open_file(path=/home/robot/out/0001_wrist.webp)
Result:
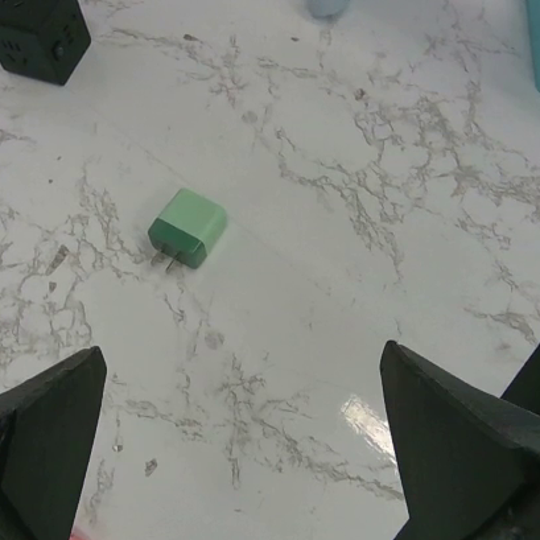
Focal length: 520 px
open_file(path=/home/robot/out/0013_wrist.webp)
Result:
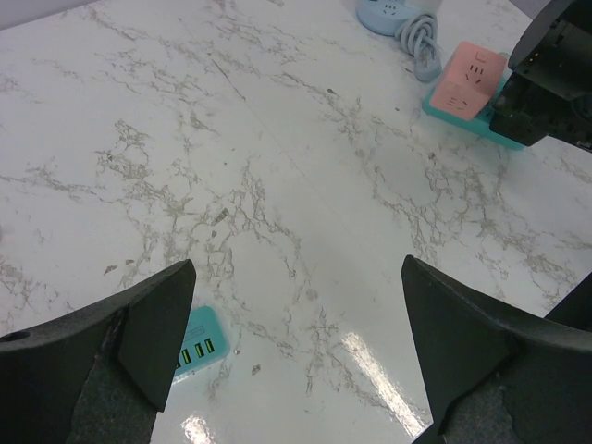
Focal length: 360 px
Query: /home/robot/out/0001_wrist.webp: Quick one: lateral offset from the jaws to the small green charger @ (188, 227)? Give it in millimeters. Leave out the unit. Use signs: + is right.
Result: -39
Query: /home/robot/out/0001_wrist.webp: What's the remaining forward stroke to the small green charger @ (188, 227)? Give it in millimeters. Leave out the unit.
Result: 187
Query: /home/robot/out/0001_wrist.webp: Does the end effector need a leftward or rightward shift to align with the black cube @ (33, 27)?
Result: left
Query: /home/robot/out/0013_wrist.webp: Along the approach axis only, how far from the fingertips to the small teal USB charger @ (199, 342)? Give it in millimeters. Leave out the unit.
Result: 44
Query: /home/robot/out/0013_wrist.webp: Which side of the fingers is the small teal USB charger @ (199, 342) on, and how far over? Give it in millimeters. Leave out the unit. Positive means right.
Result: -91
